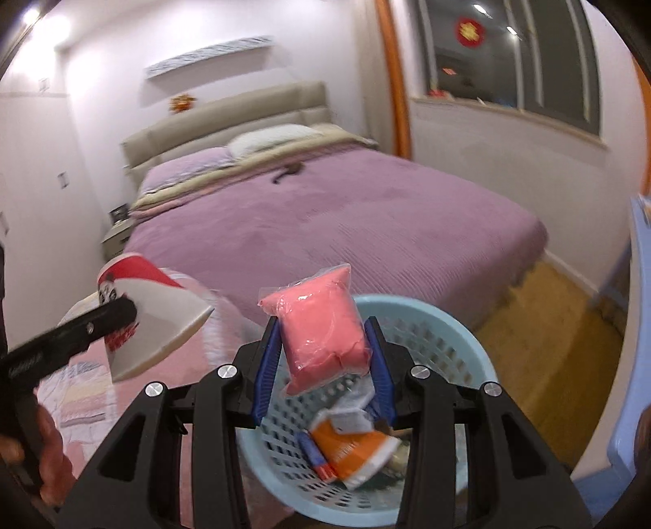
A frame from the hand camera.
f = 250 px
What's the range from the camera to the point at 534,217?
about 74.4 centimetres

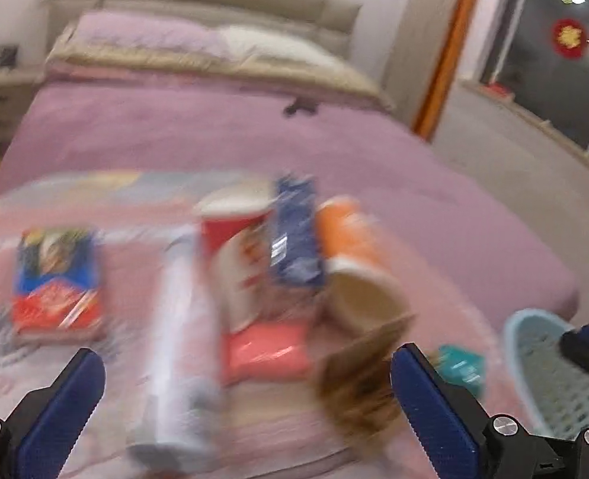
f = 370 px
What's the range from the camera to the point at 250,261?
about 22.7 centimetres

